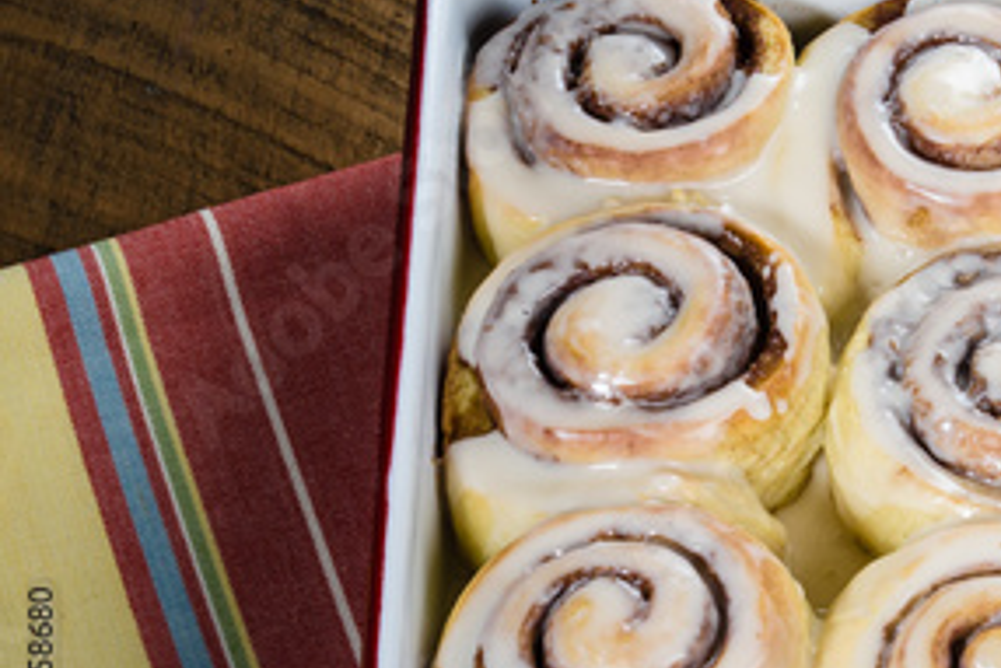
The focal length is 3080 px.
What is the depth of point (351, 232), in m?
0.684
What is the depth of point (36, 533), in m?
0.644
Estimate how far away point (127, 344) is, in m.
0.669
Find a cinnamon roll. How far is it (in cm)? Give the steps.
Pixel: (635, 372)
Endpoints: (446, 431), (824, 316)
Span in pixels = √((824 − 446)² + (431 − 316)²) = 395 px
Actual span ≈ 7.6 cm
Depth = focal length × actual span ÷ span in pixels = 3080 × 7.6 ÷ 395 = 59.3 cm
